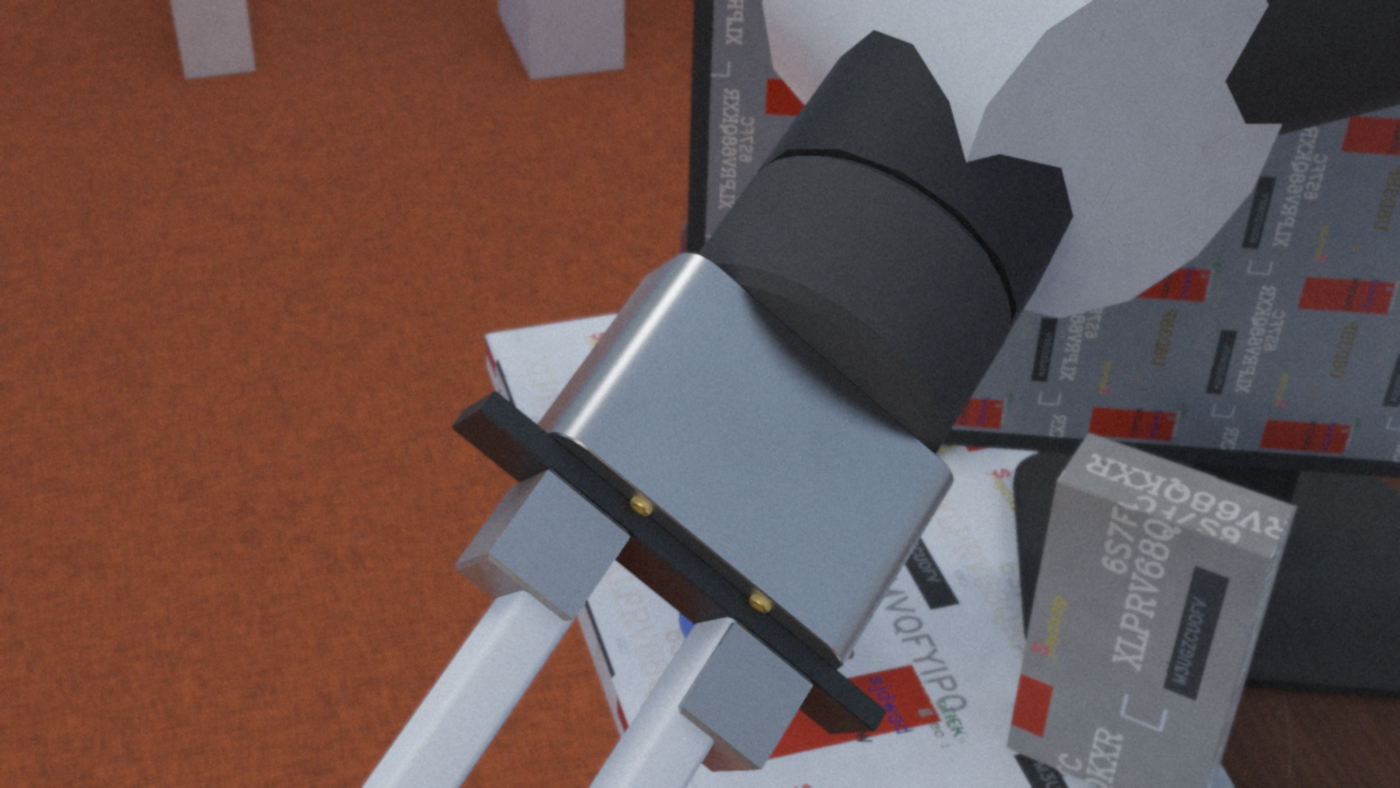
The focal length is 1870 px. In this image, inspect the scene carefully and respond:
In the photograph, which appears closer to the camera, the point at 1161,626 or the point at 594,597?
the point at 1161,626

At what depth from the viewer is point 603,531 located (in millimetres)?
393

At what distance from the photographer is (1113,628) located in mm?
835

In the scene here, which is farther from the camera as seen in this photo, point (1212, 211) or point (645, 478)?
point (1212, 211)

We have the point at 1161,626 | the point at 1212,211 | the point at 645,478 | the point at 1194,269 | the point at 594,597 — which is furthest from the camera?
the point at 594,597

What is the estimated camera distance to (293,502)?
2.42m

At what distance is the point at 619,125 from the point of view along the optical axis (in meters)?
3.20

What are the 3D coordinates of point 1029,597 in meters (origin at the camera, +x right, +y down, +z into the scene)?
(0.173, 0.107, 0.980)

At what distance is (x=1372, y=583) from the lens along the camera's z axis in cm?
99.5

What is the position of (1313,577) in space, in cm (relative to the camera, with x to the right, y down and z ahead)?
(32.7, 9.8, 99.8)

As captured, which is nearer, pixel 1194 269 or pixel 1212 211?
pixel 1212 211

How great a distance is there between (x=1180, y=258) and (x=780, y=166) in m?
0.11

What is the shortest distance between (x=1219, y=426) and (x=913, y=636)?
0.19 meters

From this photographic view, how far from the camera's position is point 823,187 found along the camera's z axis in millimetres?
417

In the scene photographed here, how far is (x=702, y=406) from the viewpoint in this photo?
402 mm

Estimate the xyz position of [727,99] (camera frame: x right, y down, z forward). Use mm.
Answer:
(13, -135, 854)

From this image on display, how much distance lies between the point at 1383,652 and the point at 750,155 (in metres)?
0.41

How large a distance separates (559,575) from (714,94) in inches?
19.67

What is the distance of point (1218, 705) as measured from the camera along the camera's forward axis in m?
0.83

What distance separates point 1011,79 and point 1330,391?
1.880ft

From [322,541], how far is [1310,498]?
1.55 meters

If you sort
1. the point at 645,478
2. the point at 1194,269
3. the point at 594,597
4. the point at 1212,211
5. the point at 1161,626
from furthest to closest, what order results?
the point at 594,597, the point at 1194,269, the point at 1161,626, the point at 1212,211, the point at 645,478

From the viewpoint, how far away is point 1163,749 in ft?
2.82
